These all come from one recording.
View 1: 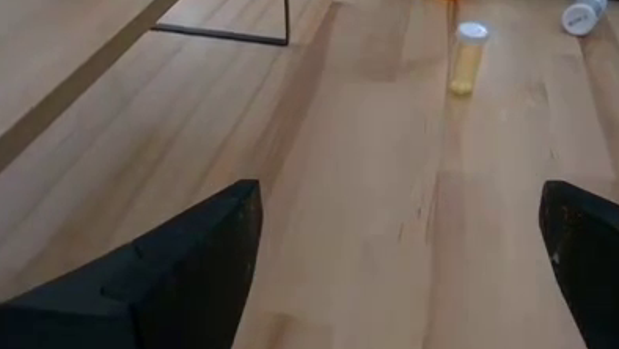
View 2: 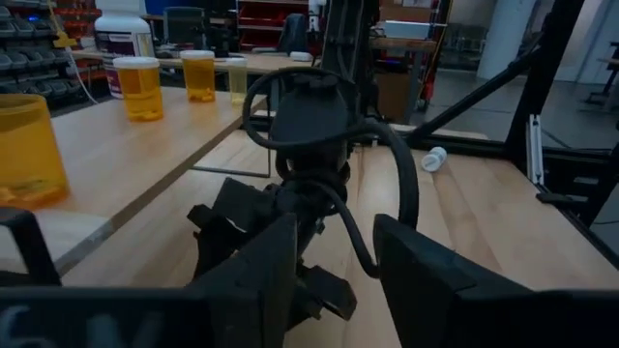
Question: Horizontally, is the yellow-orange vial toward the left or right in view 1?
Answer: right

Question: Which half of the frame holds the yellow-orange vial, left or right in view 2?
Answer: left

